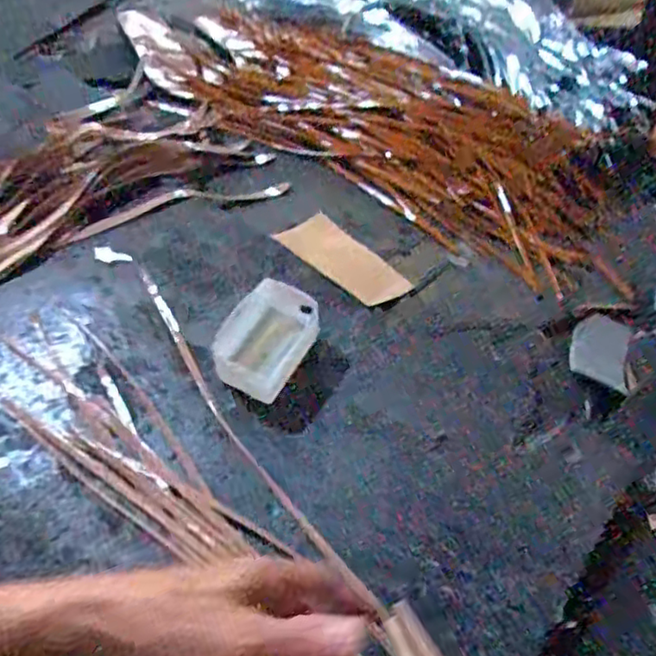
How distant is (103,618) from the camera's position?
32.3 centimetres

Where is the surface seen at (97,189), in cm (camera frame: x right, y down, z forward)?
(-27.0, -16.2, 77.8)

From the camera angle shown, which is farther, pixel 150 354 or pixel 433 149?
pixel 433 149

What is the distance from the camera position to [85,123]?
2.665 ft

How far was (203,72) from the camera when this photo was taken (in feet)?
3.041

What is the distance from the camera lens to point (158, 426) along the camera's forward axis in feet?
2.018

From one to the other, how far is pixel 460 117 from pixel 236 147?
0.295m

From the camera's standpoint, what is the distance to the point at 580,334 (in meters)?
0.716

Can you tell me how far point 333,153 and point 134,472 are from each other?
49.3 cm

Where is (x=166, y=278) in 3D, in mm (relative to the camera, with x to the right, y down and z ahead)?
(-171, -52, 702)

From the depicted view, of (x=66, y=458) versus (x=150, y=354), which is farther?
(x=150, y=354)

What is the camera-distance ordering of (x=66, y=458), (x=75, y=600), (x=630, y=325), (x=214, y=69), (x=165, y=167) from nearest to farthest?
(x=75, y=600) → (x=66, y=458) → (x=630, y=325) → (x=165, y=167) → (x=214, y=69)

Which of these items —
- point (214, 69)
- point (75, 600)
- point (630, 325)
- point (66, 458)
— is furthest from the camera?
point (214, 69)

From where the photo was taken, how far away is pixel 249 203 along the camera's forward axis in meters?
0.808

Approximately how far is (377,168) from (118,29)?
483 millimetres

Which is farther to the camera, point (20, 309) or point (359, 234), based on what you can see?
point (359, 234)

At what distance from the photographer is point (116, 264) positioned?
716 mm

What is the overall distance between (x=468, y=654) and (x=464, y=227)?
0.476 meters

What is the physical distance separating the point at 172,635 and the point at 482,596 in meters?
0.281

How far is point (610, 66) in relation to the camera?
32.95 inches

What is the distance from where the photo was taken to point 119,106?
88.2 centimetres

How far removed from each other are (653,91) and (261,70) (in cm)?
52.1

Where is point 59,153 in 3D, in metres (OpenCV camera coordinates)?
(-0.324, -0.211, 0.803)
